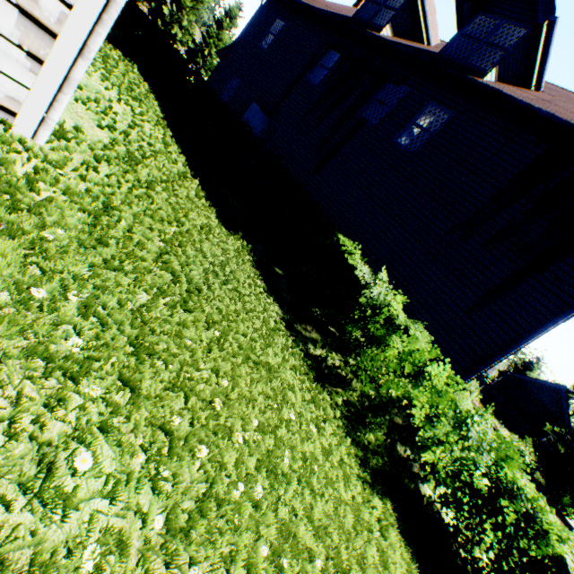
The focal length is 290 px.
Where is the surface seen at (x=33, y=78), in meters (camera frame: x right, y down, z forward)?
(-2.00, -1.64, 2.26)

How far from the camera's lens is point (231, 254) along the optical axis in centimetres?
441

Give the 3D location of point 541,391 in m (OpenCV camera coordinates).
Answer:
(23.82, 9.79, 26.89)

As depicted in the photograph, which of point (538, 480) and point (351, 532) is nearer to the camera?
point (351, 532)

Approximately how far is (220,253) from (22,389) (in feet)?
9.43

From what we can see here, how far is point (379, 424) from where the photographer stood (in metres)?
4.25

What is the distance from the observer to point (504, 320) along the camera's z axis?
709cm

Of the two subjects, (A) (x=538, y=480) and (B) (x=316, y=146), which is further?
(A) (x=538, y=480)

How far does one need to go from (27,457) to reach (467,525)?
16.0 feet

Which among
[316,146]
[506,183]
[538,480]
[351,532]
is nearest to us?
[351,532]

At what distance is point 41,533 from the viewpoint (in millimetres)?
1166

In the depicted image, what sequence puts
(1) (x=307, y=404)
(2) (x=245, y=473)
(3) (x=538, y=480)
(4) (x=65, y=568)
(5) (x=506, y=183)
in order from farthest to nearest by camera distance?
(3) (x=538, y=480) → (5) (x=506, y=183) → (1) (x=307, y=404) → (2) (x=245, y=473) → (4) (x=65, y=568)

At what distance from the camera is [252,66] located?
597 inches

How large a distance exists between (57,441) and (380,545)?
3043mm

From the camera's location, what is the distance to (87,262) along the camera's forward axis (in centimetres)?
214

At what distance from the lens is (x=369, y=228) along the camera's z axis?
9.55 m

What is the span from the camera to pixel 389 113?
10.1 meters

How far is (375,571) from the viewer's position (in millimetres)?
2527

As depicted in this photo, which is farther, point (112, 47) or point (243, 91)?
point (243, 91)

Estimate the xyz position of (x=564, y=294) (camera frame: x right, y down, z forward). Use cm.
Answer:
(638, 18, 659)

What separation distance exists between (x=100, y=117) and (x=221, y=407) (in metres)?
4.21

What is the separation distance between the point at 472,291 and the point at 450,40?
8.67m

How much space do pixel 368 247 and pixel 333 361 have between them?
5682 mm
